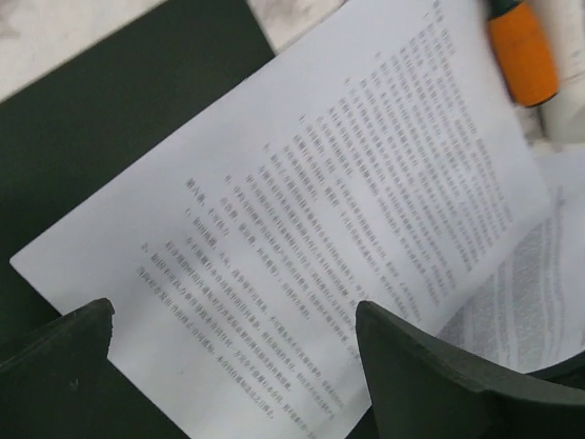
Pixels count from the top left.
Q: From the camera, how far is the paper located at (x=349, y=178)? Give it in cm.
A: 23.8 centimeters
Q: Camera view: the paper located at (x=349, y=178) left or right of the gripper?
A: right
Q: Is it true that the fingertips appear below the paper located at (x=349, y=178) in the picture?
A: yes
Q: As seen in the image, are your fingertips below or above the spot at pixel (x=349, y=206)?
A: below
